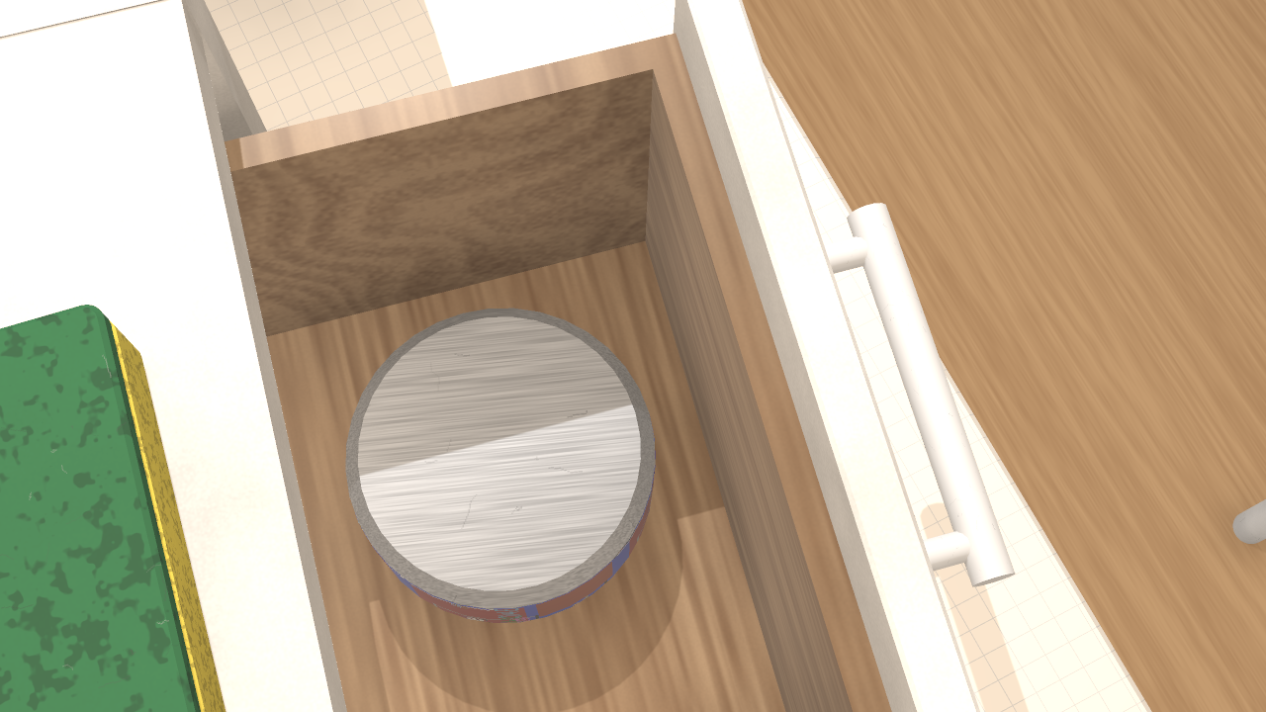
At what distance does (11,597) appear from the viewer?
267 mm

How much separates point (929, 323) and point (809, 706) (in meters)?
1.03

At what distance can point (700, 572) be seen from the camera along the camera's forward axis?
454 millimetres

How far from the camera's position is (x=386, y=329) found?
47.6 cm

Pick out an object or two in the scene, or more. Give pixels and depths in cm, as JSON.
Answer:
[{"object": "can", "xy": [501, 464], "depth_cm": 42.7}]

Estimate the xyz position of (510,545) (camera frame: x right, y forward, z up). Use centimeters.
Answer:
(-3.3, 42.0, -5.1)

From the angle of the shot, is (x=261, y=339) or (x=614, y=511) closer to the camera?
(x=261, y=339)

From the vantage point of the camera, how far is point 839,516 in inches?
13.23

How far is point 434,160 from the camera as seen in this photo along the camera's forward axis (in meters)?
0.39

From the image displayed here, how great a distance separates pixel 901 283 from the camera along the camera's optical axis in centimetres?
40.3

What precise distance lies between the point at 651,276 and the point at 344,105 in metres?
0.12

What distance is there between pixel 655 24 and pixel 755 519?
20.1 cm

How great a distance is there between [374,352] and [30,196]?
0.539ft

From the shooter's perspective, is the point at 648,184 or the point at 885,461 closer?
the point at 885,461

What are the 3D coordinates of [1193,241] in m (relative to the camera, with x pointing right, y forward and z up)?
(0.507, 1.424, 0.103)

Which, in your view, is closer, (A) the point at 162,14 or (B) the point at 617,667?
(A) the point at 162,14

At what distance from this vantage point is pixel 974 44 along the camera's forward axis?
1483 mm

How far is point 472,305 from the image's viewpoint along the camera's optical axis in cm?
47.8
